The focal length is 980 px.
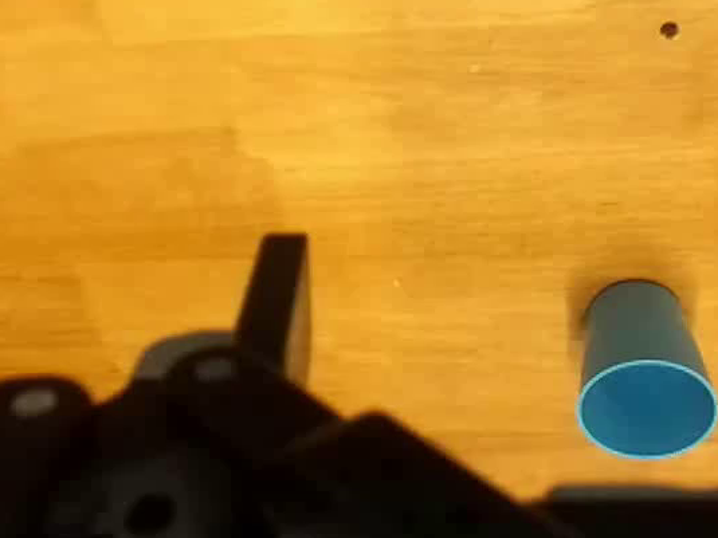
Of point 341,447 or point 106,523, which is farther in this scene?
point 106,523

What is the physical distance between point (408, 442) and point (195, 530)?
37 millimetres

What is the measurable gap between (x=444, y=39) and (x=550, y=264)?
0.157 m

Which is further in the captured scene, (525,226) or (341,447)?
(525,226)

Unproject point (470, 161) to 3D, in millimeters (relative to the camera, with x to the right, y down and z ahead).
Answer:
(63, -61, 553)

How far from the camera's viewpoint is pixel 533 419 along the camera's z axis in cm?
66.4

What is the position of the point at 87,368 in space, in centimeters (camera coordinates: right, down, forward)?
(-18.9, 6.8, 70.7)

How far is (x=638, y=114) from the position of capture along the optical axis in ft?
1.700

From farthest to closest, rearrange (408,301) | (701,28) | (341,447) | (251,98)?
(408,301)
(251,98)
(701,28)
(341,447)

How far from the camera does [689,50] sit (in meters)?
0.493

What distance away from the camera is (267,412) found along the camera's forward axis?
0.108 meters

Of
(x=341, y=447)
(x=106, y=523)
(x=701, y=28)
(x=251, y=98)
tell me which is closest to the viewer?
(x=341, y=447)

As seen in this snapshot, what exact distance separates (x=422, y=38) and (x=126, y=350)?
1.034 ft

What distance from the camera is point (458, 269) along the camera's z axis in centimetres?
60.0

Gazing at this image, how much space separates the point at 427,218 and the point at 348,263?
0.203 feet

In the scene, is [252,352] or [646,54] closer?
[252,352]

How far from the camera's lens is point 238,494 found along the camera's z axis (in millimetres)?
113

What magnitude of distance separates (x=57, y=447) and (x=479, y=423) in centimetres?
59.1

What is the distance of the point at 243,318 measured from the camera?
0.129m

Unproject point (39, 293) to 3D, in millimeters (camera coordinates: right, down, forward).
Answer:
(-212, 15, 670)

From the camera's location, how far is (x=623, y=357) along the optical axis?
0.538 m

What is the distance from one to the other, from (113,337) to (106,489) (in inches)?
23.13

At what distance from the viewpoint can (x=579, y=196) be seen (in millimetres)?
555
